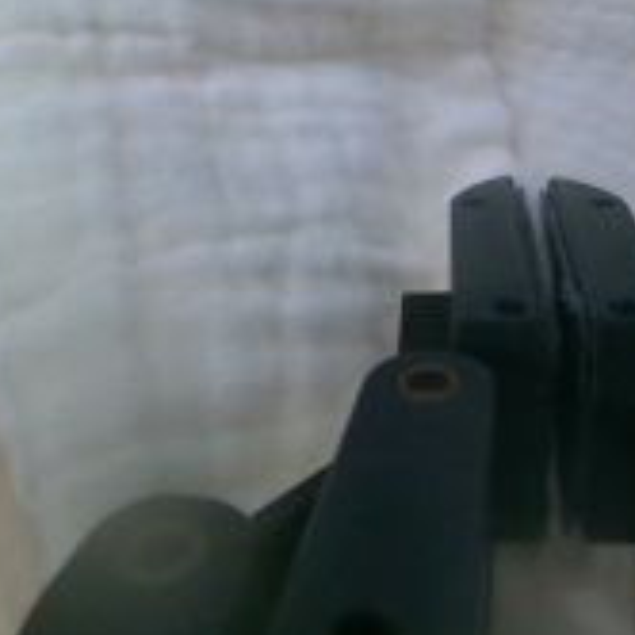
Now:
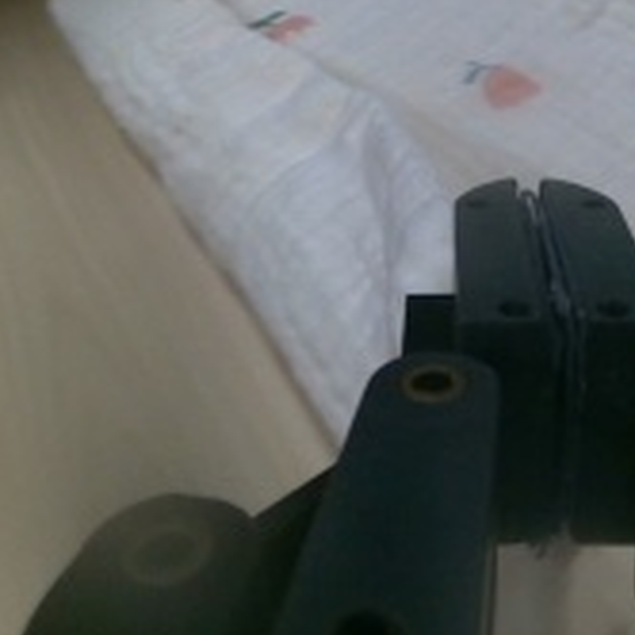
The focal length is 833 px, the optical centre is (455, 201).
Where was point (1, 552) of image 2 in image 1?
out of view
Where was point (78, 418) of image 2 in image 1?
out of view
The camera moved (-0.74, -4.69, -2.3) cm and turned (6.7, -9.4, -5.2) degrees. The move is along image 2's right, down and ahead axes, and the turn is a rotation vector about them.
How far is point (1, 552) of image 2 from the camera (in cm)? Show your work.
In image 1: out of view, so can't triangulate
Depth by eye: about 18.5 cm
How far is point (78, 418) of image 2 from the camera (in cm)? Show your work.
In image 1: out of view, so can't triangulate
Depth by eye: about 20.2 cm
